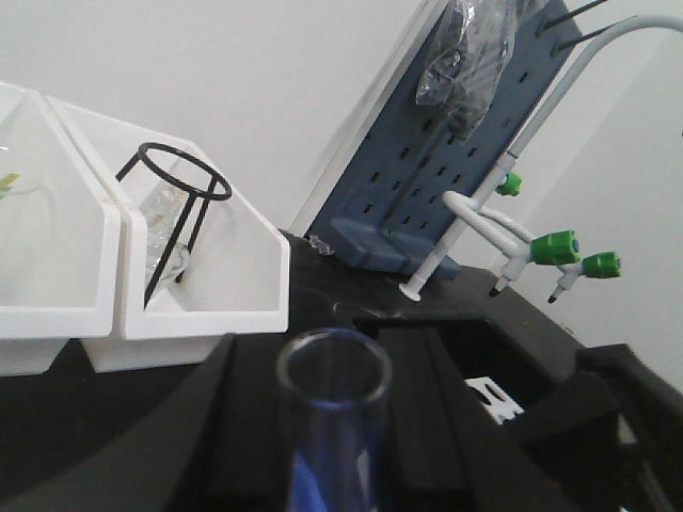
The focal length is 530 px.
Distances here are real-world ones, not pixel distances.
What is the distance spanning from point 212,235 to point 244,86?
9.73 inches

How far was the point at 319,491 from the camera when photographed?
3.29 inches

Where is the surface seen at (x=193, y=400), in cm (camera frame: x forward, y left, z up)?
(8.8, 2.1, -2.7)

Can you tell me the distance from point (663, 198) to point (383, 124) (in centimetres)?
75.8

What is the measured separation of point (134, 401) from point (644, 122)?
49.53 inches

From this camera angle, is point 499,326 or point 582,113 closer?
point 499,326

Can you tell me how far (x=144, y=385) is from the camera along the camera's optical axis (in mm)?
392

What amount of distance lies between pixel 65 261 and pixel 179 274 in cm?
16.4

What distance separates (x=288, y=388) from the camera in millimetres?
90

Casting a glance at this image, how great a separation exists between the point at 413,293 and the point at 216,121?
1.426 ft

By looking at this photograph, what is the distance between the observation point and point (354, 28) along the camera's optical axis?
0.702 meters

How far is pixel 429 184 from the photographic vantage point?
943 millimetres

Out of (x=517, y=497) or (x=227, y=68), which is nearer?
(x=517, y=497)

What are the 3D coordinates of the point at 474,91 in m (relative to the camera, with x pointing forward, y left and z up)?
(0.755, -0.218, 0.207)

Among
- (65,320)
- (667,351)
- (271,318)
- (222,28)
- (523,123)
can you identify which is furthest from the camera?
(667,351)

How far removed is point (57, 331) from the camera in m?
0.298

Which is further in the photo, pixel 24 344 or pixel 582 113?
pixel 582 113

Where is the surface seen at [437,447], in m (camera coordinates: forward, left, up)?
(0.080, -0.017, -0.032)

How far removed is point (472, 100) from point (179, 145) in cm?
43.7

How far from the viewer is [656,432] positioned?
20.8 cm

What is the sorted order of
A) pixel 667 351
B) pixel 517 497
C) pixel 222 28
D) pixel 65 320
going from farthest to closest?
pixel 667 351
pixel 222 28
pixel 65 320
pixel 517 497

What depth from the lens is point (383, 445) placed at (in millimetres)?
84

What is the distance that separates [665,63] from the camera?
119.1 cm
